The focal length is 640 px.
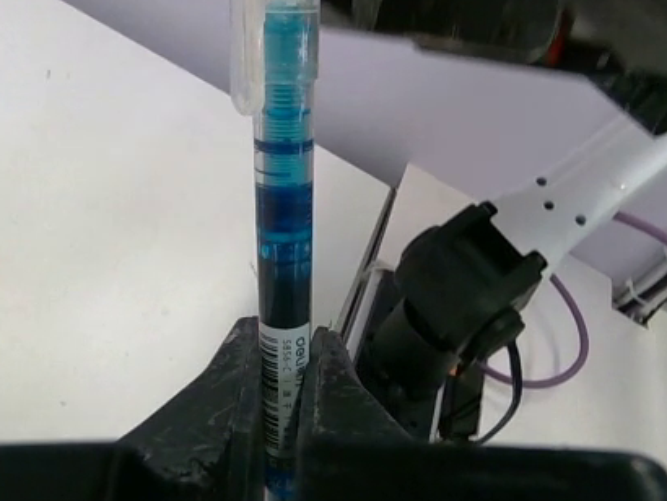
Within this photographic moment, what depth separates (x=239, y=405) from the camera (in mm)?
94

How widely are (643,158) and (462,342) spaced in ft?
0.534

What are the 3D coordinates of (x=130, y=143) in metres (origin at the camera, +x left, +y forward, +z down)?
(0.178, 0.559, -0.093)

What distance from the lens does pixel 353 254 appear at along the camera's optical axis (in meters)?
0.588

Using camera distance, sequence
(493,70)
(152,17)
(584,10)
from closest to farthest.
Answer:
1. (584,10)
2. (493,70)
3. (152,17)

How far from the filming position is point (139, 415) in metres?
0.387

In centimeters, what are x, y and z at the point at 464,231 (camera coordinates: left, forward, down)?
(-8.3, 40.9, -1.2)

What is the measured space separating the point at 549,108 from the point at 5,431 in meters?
0.560

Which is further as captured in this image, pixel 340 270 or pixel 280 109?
pixel 340 270

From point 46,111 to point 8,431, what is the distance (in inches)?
11.81

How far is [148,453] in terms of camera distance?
0.073 m

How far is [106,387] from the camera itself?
1.283ft

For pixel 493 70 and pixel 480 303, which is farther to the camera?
pixel 493 70

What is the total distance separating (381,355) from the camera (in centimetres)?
47.3

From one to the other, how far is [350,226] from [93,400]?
306 mm

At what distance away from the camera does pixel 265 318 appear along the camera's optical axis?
11.2cm

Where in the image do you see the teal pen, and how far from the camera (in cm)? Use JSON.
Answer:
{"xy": [280, 168], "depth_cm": 10.1}

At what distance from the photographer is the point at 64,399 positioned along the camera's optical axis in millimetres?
374
